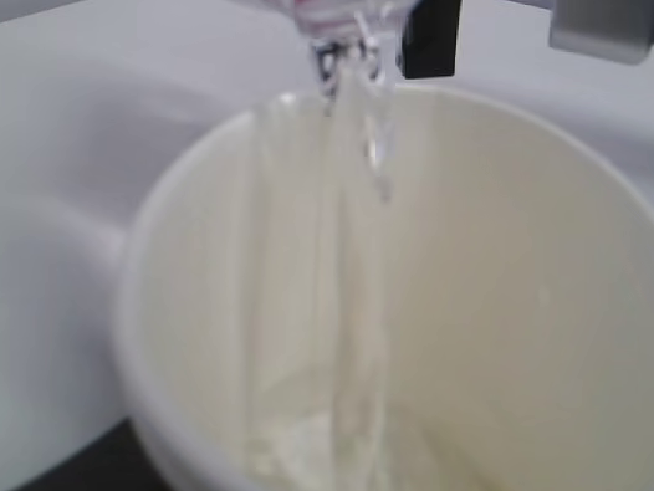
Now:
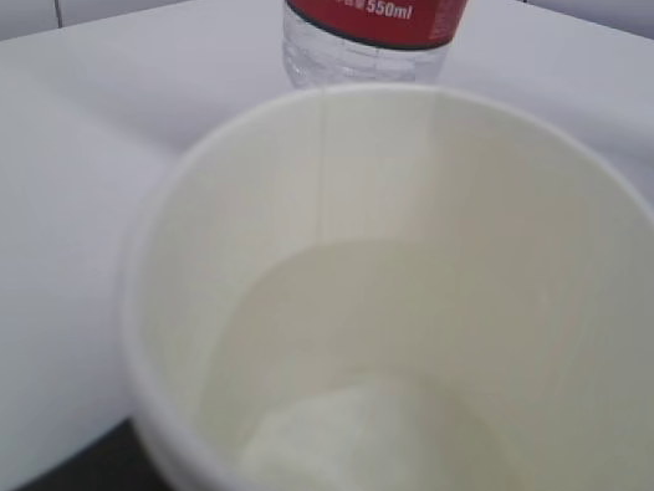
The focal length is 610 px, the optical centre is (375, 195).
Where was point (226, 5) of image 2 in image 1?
[116, 4]
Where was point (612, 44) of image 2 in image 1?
[513, 17]
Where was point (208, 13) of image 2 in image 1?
[95, 13]
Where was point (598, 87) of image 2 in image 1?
[500, 60]
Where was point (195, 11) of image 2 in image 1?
[81, 13]
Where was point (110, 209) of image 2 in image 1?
out of view
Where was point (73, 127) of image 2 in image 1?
out of view
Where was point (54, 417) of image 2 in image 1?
out of view
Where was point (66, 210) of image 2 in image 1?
out of view
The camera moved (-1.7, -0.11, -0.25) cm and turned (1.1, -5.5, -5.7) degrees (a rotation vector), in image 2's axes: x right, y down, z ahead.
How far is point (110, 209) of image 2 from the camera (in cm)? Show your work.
Match in image 1: out of view, so can't triangulate
Depth by eye ≈ 24.3 cm
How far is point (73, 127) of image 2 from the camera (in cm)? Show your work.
Match in image 1: out of view, so can't triangulate
Depth by eye ≈ 29.2 cm
